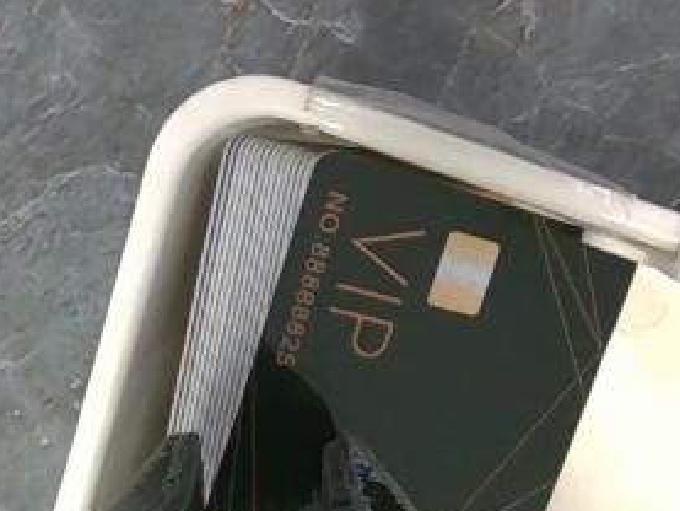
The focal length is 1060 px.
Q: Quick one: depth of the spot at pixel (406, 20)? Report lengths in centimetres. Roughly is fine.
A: Roughly 20cm
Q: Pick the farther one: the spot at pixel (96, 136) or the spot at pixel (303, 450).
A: The spot at pixel (96, 136)
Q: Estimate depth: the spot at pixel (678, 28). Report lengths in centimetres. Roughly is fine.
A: Roughly 19cm
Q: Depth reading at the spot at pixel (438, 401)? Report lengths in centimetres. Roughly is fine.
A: Roughly 15cm
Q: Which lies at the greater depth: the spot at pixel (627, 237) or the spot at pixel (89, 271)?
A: The spot at pixel (89, 271)
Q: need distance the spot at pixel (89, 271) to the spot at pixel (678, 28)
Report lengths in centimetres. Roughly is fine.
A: Roughly 12cm
